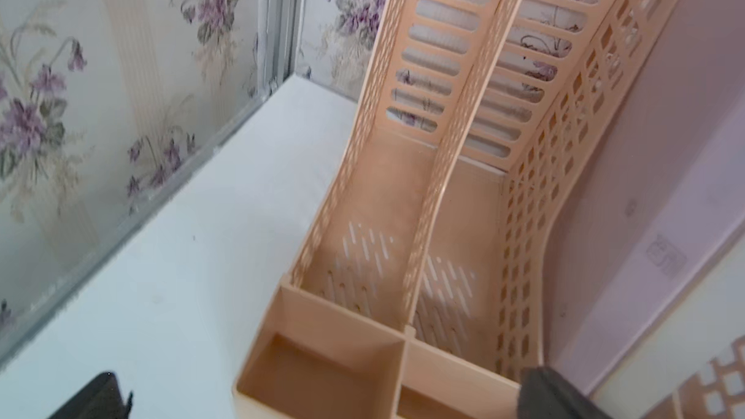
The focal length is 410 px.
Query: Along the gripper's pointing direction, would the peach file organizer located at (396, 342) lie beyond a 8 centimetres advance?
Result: Yes.
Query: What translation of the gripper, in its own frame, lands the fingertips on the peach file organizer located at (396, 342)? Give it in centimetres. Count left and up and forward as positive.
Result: [-4.1, -11.3, 10.7]
